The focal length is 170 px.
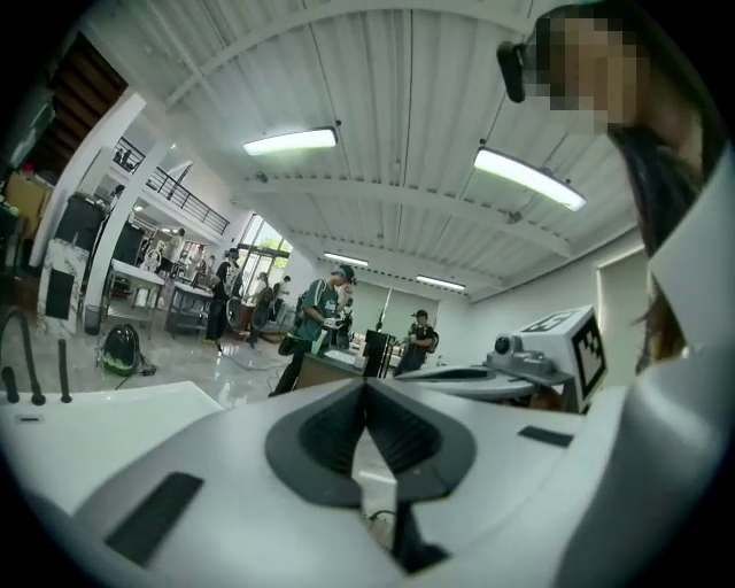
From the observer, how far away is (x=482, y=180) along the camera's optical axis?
4.825ft

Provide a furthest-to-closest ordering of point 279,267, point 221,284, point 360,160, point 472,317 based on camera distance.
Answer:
point 279,267
point 472,317
point 221,284
point 360,160

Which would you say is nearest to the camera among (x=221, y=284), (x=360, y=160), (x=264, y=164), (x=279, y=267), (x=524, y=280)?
(x=360, y=160)

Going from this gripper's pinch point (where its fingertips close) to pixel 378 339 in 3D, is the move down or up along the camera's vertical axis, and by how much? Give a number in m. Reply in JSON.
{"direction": "down", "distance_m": 0.750}

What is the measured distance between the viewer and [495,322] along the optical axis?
3.44 meters

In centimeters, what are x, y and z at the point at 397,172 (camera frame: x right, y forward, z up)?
(39.1, 177.9, 141.8)

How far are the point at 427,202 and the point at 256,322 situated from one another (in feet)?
11.99

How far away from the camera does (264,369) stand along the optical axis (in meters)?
2.28

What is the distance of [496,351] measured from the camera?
0.478 feet

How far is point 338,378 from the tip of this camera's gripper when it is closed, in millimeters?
1253

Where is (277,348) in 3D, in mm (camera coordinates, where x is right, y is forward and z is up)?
(-1966, 3583, -1247)

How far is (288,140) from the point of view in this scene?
1287 millimetres

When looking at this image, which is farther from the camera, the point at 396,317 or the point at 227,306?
the point at 396,317

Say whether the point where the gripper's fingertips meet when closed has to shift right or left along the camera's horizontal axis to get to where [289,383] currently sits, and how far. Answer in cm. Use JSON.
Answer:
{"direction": "left", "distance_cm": 73.5}

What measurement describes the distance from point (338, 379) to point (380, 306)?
3.43m

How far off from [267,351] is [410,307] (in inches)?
139.45

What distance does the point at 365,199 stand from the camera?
2.43 metres

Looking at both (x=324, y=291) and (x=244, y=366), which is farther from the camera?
(x=244, y=366)

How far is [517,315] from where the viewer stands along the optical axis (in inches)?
112.84

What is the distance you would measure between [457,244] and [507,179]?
5.032ft

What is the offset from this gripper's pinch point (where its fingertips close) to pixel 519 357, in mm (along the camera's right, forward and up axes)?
(125, 4, -2)

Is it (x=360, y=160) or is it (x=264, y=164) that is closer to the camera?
(x=360, y=160)

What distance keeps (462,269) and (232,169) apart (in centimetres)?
488.5

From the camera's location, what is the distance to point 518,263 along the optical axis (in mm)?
2611

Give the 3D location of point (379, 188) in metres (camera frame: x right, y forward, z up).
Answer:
(0.191, 2.018, 1.338)

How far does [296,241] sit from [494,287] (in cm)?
501.6

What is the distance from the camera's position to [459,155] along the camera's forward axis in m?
1.31
